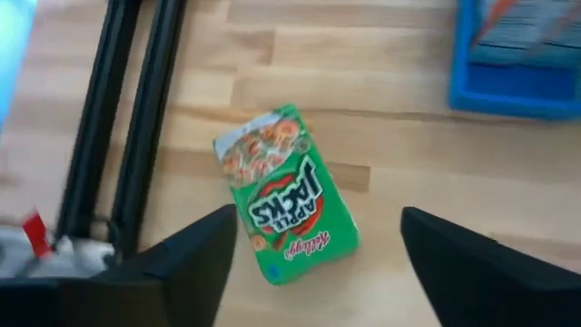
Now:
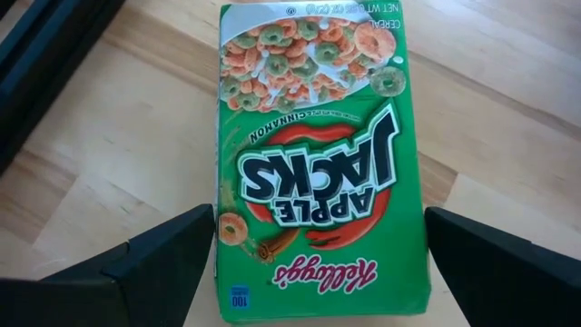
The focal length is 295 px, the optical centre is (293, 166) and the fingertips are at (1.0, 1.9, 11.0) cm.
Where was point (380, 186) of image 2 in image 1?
[316, 196]
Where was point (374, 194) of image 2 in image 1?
[314, 201]
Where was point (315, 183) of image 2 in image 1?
[286, 206]
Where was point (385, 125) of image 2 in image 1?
[307, 167]
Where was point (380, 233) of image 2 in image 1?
[324, 217]
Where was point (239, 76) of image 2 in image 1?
[233, 172]
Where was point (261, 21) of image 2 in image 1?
[233, 140]
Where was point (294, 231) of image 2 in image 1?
[285, 232]
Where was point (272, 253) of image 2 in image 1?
[280, 245]
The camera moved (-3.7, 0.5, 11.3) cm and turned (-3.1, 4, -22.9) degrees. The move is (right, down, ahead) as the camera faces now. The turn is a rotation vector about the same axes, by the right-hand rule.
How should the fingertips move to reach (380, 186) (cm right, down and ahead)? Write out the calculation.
Match in image 1: (316, 196)
Lens distortion: small
Without the rotation = (316, 196) rotated by (3.1, -4, 22.9) degrees = (286, 183)
Disparity in x = 286 - 380 = -94 px
Pixels from centre = 286 - 293 = -7 px
Depth = (focal length * move right - pixels from centre * move ahead) / disparity = (295 * (-3.7) - (-7) * 11.3) / (-94) = (-1091.5 - (-79.1)) / (-94) = -1012.4 / (-94) = 10.8 cm
Right of the camera = (x - centre x) * depth / focal length = (380 - 293) * 10.8 / 295 = 3.2 cm
Down from the camera = (y - centre y) * depth / focal length = (186 - 166) * 10.8 / 295 = 0.7 cm
From the fingertips = (right, down, depth) - fingertips = (3.2, 0.7, 10.8) - (1.0, 1.9, 11.0) = (2.2, -1.2, -0.2) cm
Would the fingertips close on that exact spot? maybe
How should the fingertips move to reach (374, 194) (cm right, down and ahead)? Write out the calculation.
Match in image 1: (314, 201)
Lens distortion: small
Without the rotation = (314, 201) rotated by (3.1, -4, 22.9) degrees = (282, 187)
Disparity in x = 282 - 374 = -92 px
Pixels from centre = 282 - 293 = -11 px
Depth = (focal length * move right - pixels from centre * move ahead) / disparity = (295 * (-3.7) - (-11) * 11.3) / (-92) = (-1091.5 - (-124.3)) / (-92) = -967.2 / (-92) = 10.5 cm
Right of the camera = (x - centre x) * depth / focal length = (374 - 293) * 10.5 / 295 = 2.9 cm
Down from the camera = (y - centre y) * depth / focal length = (194 - 166) * 10.5 / 295 = 1.0 cm
From the fingertips = (right, down, depth) - fingertips = (2.9, 1.0, 10.5) - (1.0, 1.9, 11.0) = (1.9, -0.9, -0.5) cm
Would the fingertips close on that exact spot? yes
